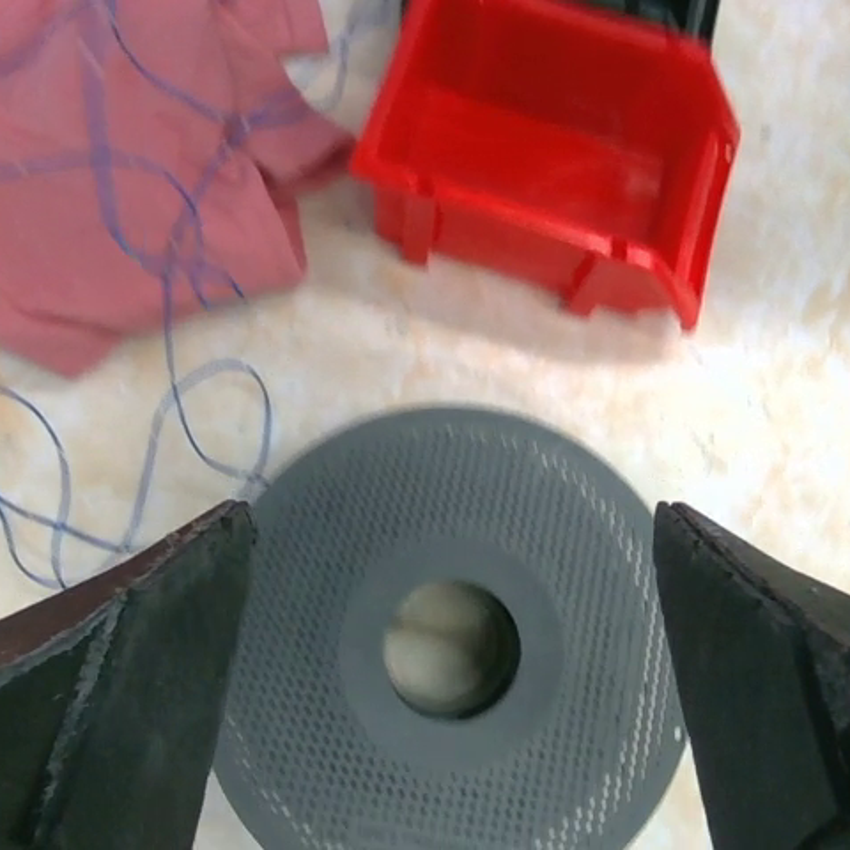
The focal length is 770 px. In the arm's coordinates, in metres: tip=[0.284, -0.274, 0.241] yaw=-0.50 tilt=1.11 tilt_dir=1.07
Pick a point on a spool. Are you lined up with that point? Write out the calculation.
Spool: pixel (578, 533)
Spot straight below the gripper: (451, 571)
Offset right in the image ≈ 0.052 m
Offset up in the image ≈ 0.016 m
Image right, in the arm's axes = (cos(yaw), sin(yaw)) = (cos(-0.50), sin(-0.50)) = (0.878, -0.479)
Image up, in the arm's axes = (-sin(yaw), cos(yaw)) = (0.479, 0.878)
Move = offset right * image right + offset up * image up = 0.052 * (0.878, -0.479) + 0.016 * (0.479, 0.878) = (0.053, -0.011) m
Target = tip + move = (0.284, -0.274) + (0.053, -0.011) = (0.337, -0.285) m
Distance to move = sqrt(0.053^2 + (-0.011)^2) = 0.054 m
Lined up (within 0.02 m)? 0.054 >= 0.02, so no
